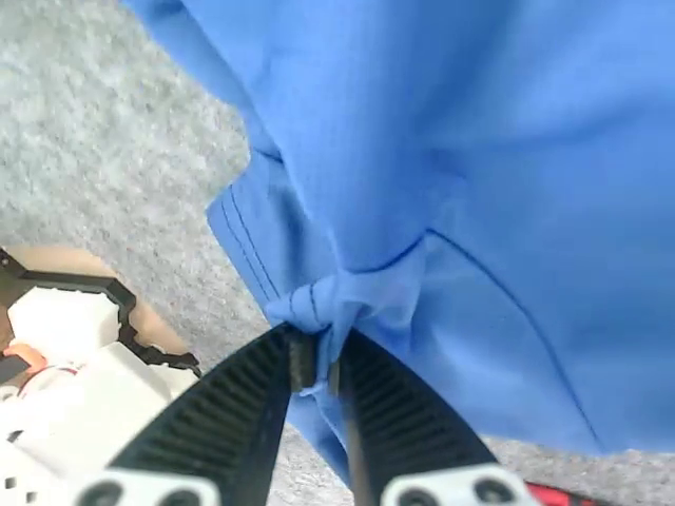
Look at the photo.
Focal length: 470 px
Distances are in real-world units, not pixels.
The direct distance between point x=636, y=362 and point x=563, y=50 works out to 9 cm.
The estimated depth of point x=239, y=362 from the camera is 11 cm.
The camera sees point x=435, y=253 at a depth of 13 cm.
